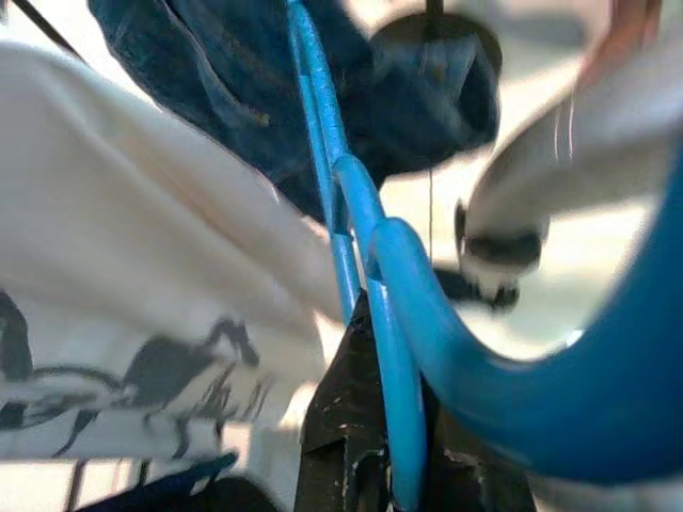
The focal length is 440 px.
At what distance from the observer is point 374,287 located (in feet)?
0.236

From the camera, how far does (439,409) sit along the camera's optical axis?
0.218 ft

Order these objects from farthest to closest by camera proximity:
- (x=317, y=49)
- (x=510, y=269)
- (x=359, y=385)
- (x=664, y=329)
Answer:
1. (x=510, y=269)
2. (x=317, y=49)
3. (x=359, y=385)
4. (x=664, y=329)

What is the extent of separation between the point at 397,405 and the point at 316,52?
140 mm

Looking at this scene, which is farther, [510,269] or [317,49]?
[510,269]

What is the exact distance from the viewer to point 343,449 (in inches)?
2.45

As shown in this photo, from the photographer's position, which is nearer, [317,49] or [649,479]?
[649,479]

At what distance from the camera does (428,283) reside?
0.067 metres

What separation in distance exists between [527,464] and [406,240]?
1.47 inches

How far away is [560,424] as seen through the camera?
5.5cm

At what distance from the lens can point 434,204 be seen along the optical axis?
82.3 centimetres

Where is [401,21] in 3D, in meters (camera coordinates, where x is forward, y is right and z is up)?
(0.954, 0.128, 0.518)

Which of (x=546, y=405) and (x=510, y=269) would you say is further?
(x=510, y=269)

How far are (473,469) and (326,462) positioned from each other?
2.3 cm

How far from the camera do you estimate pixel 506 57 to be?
3.018 ft

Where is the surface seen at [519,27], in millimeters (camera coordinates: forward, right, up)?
(945, 386, 502)

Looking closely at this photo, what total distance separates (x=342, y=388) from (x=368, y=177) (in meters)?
0.049

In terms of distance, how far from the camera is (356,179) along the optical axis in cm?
9.5

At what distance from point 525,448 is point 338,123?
104mm

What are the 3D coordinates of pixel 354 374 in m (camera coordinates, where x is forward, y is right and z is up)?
(0.069, 0.002, -0.019)

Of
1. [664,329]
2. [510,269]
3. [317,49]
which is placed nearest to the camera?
[664,329]

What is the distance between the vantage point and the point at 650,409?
0.157 feet

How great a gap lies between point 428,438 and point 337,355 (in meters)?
0.022
